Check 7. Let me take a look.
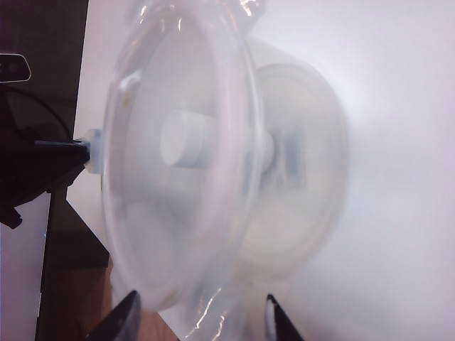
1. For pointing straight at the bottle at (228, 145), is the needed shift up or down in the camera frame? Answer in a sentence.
For the jaws to point directly at the bottle at (228, 145), the camera frame direction is up.
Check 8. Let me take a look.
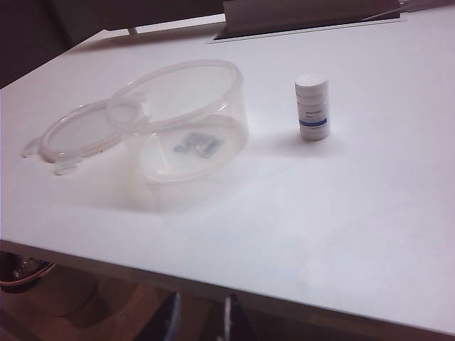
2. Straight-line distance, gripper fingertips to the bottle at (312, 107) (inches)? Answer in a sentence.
The gap between the jaw tips and the bottle at (312, 107) is about 10.5 inches.
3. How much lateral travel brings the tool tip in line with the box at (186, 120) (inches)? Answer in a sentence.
For the fingers to line up with the box at (186, 120), the hand should shift 1.5 inches to the left.
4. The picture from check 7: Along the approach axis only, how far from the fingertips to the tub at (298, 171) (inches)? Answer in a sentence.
Ignoring sideways offset, the tub at (298, 171) is ahead of the fingertips along the approach axis by 4.3 inches.
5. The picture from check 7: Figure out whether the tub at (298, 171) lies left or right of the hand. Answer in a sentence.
The side of the gripper that the tub at (298, 171) is on is the right.
